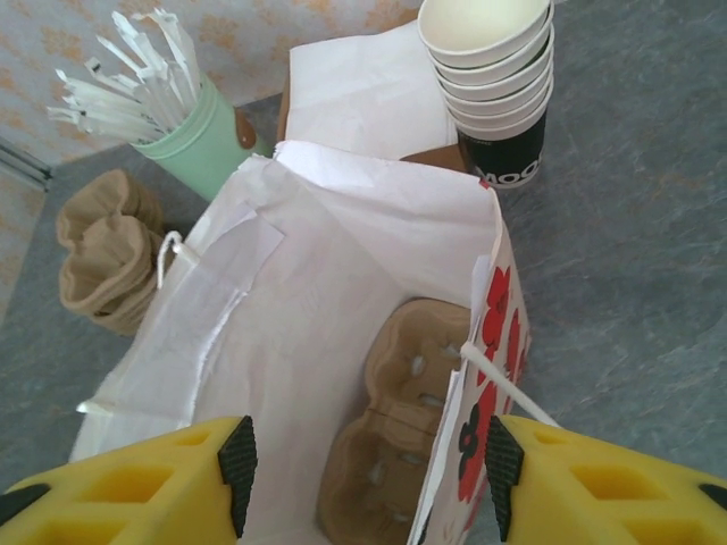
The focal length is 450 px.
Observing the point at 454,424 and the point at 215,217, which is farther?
the point at 215,217

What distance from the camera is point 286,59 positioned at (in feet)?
2.05

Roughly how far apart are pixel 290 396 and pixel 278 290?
0.09 m

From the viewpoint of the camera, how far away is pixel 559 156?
44.2 cm

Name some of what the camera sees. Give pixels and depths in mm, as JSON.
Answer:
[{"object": "brown cup carrier", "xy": [409, 443], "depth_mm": 338}]

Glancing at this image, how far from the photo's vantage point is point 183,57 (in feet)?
1.36

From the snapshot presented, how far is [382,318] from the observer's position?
1.274ft

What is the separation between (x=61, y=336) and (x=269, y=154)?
39.5 centimetres

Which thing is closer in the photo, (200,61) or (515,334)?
(515,334)

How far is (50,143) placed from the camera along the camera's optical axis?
782 millimetres

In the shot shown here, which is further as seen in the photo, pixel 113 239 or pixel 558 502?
pixel 113 239

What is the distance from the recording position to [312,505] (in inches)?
13.83

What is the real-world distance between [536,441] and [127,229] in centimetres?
52.1

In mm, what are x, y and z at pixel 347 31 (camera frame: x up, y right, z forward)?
(314, -28, 583)

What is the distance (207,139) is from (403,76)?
0.752 ft

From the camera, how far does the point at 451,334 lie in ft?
1.28

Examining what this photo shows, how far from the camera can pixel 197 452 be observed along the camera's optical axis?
2.88 inches

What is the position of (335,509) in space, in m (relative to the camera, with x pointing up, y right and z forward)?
(-0.191, -0.026, 0.351)
